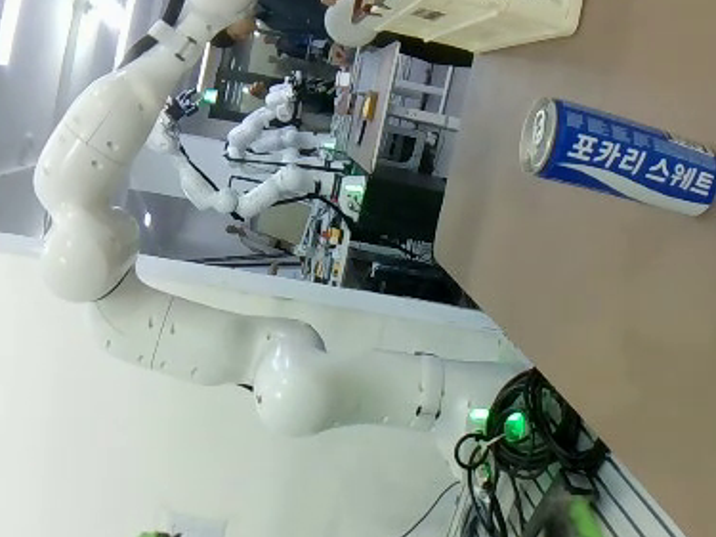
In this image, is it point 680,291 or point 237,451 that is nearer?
point 680,291

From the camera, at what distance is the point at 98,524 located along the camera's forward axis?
74.96 inches

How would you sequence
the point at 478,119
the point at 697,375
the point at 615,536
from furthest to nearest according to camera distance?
the point at 478,119
the point at 615,536
the point at 697,375

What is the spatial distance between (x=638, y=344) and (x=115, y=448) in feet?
5.590

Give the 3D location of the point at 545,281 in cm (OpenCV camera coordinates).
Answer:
(19.1, 1.2, 68.7)

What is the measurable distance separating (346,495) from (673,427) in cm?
165.8

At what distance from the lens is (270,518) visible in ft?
6.425

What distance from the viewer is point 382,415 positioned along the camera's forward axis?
945 millimetres

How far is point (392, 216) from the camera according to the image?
269.7 cm

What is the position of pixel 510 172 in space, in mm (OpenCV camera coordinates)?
(187, -120, 832)

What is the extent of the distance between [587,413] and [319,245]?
8.543ft

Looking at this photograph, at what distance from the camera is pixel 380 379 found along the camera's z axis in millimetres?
934

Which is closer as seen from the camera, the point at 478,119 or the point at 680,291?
the point at 680,291

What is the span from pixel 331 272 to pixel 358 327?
1.149 metres

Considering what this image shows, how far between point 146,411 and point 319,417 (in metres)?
1.119

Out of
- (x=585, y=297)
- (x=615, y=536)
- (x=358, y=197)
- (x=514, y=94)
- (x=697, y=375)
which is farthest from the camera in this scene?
(x=358, y=197)

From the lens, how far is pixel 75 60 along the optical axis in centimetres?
363.5

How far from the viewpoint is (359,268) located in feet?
9.925

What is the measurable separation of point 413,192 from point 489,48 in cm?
176.8

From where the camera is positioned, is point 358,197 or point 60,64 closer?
point 358,197

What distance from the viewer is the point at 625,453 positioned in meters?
0.482

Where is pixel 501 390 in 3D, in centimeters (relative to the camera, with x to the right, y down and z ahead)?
(20.4, 17.2, 95.5)

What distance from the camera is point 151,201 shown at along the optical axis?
5260mm
